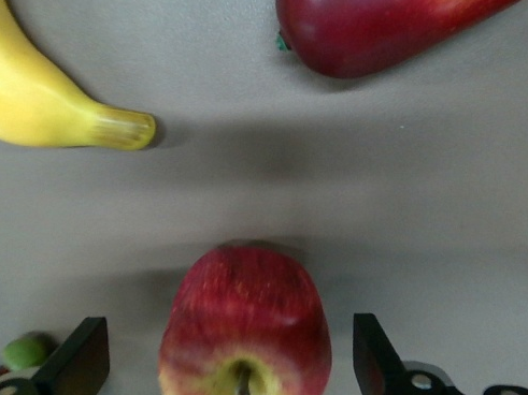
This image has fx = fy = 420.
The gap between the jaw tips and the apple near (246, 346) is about 1.8 centimeters.
